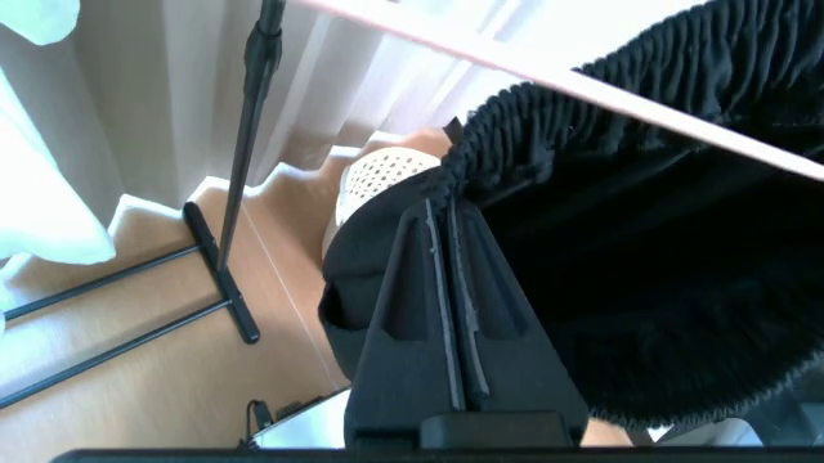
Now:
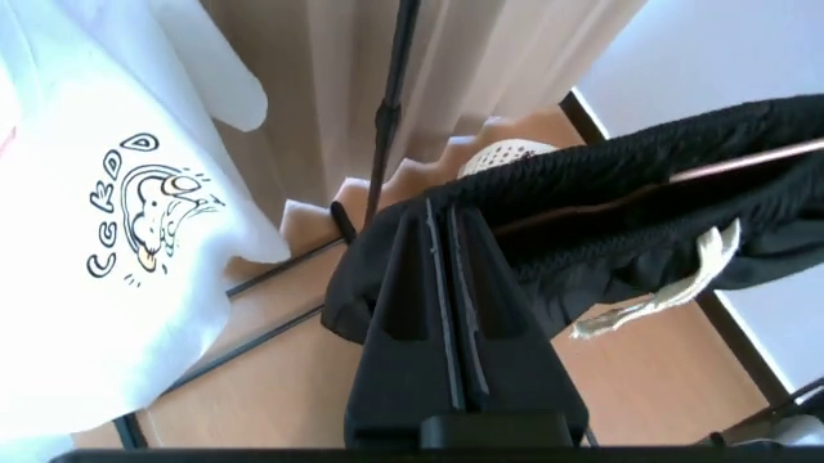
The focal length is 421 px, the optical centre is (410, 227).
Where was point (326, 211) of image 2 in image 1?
[177, 213]
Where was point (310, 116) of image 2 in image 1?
[160, 73]
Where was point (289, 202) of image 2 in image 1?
[125, 197]
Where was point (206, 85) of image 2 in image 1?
out of view
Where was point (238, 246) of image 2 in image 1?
[25, 232]
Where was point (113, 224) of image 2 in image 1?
out of view
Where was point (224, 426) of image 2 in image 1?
out of view
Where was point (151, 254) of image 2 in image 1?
out of view
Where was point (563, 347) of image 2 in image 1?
hidden
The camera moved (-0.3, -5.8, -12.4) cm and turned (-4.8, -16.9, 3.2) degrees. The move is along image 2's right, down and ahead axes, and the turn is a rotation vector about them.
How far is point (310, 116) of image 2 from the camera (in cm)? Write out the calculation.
Match in image 1: (160, 73)
Lens distortion: small
Corrected for the turn = (160, 73) rotated by (4.8, 16.9, -3.2) degrees = (294, 63)
Parallax in y = 63 - 116 = -53 px
Pixels from centre = 63 - 227 = -164 px
Depth = (focal length * move down - pixels from centre * move ahead) / parallax = (421 * (-5.8) - (-164) * (-12.4)) / (-53) = (-2441.8 - 2033.6) / (-53) = -4475.4 / (-53) = 84.4 cm
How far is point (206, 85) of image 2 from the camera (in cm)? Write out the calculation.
Match in image 1: out of view, so can't triangulate
Depth by eye ≈ 51.4 cm
